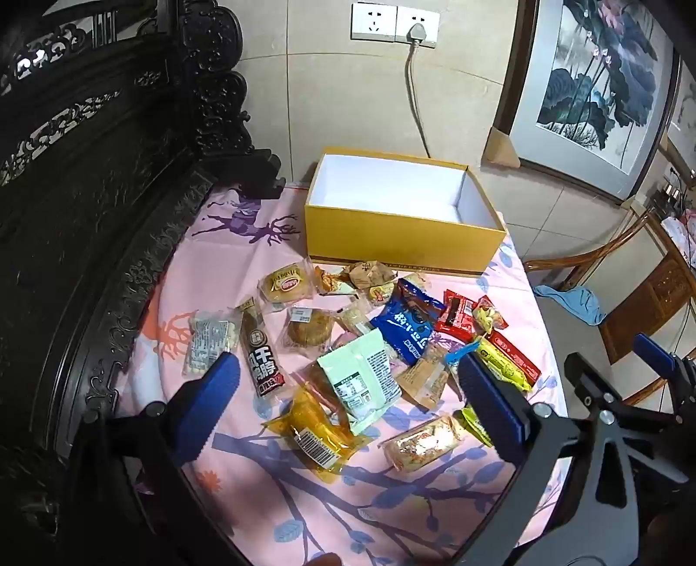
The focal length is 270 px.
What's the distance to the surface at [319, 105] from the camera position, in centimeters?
49.5 cm

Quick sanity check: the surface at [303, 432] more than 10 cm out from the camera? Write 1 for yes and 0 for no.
1

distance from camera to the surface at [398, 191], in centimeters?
59.1 cm

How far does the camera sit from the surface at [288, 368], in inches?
13.3 in

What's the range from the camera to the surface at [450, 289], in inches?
17.7 in

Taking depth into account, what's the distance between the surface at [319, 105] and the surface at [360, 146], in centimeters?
13.8 cm

